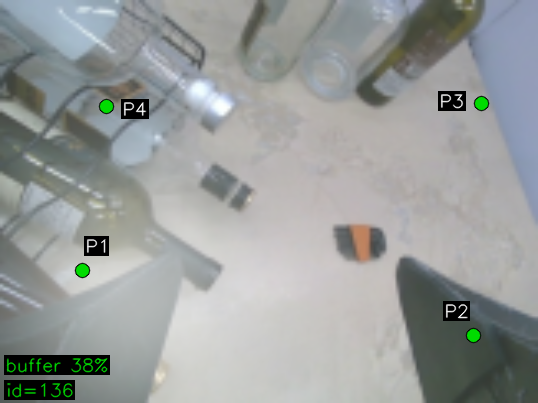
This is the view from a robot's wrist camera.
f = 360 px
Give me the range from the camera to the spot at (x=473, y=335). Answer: Roughly 7.8cm.
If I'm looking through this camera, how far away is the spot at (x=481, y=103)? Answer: Estimated at 71.7cm.
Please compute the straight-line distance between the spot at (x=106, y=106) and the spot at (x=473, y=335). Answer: Best guess: 33.3cm.
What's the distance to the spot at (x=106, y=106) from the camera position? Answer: Roughly 33.0cm.
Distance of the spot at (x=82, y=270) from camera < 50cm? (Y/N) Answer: Y
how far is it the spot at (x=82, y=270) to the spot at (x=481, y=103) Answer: Roughly 76.6cm.
